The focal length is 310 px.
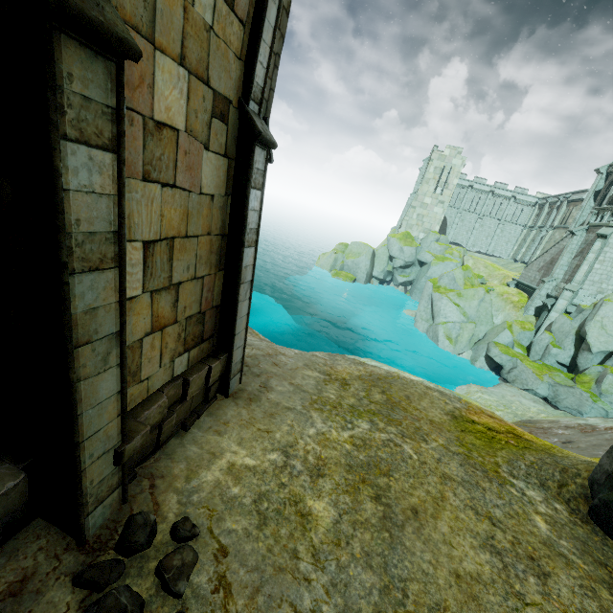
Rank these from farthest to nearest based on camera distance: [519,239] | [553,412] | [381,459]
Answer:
[519,239] > [553,412] > [381,459]

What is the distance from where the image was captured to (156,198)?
4.26m

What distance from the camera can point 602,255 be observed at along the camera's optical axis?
77.7ft

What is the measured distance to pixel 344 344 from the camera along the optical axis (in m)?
30.6

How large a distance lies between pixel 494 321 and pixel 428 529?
1113 inches

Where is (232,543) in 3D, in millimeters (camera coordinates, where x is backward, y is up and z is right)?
(-4527, -3502, -1096)

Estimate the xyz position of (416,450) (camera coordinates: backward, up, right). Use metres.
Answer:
(-7.55, -3.55, 2.70)

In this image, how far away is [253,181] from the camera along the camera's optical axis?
6094 mm

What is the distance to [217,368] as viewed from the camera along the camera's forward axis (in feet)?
22.1

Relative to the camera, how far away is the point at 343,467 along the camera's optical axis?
6.44m

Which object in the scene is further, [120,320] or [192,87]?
[192,87]

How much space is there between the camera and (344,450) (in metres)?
6.95

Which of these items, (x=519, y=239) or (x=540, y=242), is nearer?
(x=540, y=242)

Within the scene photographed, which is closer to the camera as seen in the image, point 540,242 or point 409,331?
point 409,331

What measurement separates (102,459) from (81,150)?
11.9 feet

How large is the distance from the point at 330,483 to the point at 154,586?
325 cm

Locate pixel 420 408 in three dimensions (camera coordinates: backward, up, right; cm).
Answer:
(-947, -315, 354)

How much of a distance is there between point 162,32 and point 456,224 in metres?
62.2

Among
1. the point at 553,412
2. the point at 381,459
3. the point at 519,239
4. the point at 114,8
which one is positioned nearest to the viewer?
the point at 114,8

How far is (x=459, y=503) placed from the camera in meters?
6.49

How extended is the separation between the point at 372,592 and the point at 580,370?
78.1ft

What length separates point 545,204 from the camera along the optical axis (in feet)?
164

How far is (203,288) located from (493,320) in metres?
30.6
